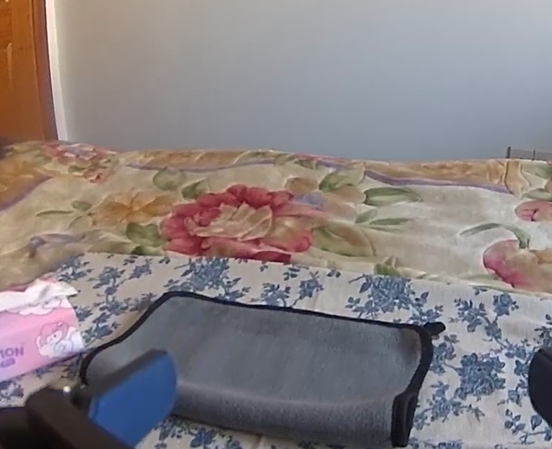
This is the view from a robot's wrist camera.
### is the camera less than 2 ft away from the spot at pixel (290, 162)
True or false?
false

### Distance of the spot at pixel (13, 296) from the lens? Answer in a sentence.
The spot at pixel (13, 296) appears at a camera distance of 1.5 ft.

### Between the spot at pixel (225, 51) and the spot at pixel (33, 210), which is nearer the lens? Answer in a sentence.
In the depth comparison of the spot at pixel (33, 210) and the spot at pixel (225, 51), the closer one is the spot at pixel (33, 210).

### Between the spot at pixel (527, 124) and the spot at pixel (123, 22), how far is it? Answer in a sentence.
A string stretched from the spot at pixel (123, 22) to the spot at pixel (527, 124) would measure 4.7 ft.

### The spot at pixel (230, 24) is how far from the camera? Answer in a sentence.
Relative to the camera, the spot at pixel (230, 24) sits at a depth of 5.5 ft.

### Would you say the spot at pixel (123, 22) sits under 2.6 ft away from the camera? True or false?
false

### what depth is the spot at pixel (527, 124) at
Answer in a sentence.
Measured from the camera, the spot at pixel (527, 124) is 5.0 ft away.

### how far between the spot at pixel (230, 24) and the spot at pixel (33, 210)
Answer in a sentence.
The direct distance between the spot at pixel (230, 24) and the spot at pixel (33, 210) works out to 3.5 ft.

